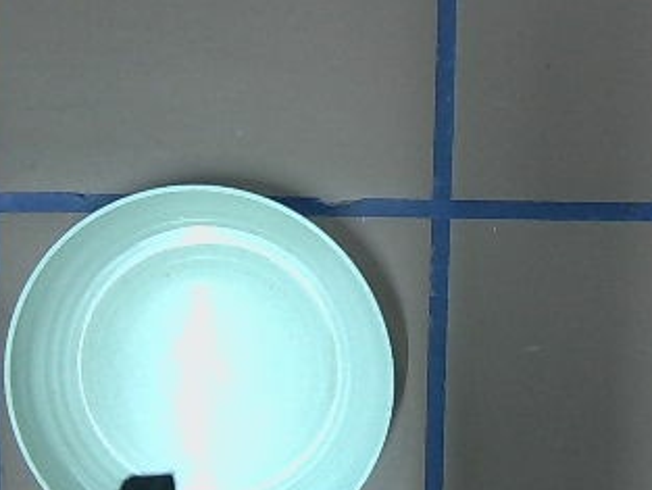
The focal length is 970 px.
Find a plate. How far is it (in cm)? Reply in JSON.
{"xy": [201, 338], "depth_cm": 51.3}
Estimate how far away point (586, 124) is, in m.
0.51
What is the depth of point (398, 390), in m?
0.52
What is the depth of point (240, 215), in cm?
49.7
